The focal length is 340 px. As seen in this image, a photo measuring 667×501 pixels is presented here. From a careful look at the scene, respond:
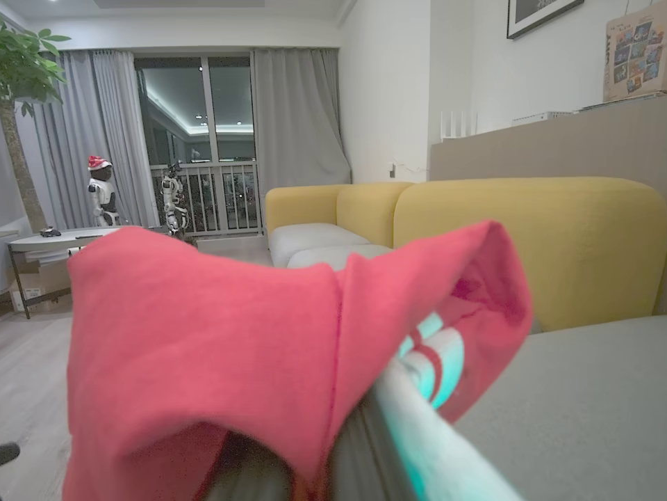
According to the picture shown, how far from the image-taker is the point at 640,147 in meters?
0.974

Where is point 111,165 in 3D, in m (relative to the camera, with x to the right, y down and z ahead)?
(-2.137, -0.820, 3.199)

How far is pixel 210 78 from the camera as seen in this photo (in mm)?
3738

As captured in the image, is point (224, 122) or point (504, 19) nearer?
point (504, 19)

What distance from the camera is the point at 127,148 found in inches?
132.93

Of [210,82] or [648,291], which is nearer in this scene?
[648,291]

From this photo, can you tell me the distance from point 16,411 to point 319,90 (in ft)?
11.635

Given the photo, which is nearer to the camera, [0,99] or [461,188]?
[461,188]

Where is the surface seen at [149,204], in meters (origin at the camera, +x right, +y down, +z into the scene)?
(-1.924, -0.473, 3.511)

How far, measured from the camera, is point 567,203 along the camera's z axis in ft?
3.043

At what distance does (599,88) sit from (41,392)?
2.425 meters

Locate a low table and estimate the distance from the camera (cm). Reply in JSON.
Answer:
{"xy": [52, 240], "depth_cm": 198.7}

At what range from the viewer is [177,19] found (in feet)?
10.841

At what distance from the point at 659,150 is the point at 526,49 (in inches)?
42.87

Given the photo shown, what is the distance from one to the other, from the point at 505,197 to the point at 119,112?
143.31 inches

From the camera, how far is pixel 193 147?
381.0 centimetres

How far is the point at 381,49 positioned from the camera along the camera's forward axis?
2712 millimetres

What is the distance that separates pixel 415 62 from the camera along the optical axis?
223.7 centimetres
